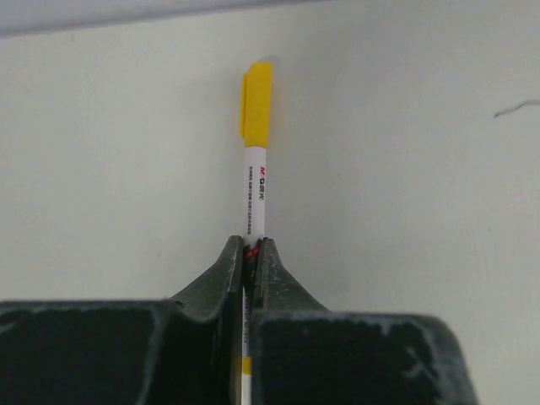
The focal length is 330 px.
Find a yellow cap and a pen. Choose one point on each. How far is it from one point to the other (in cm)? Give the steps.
Yellow cap: pixel (257, 78), depth ≈ 13.9 cm
Pen: pixel (256, 99), depth ≈ 13.8 cm
Gap across the image ≈ 0.9 cm
Depth gap = 13.9 - 13.8 = 0.1 cm
Straight-line distance = sqrt(gap across the image^2 + depth gap^2) = sqrt(0.9^2 + 0.1^2) = 0.9 cm
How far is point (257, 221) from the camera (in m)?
0.14
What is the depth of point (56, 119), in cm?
17.4
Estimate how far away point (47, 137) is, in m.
0.17
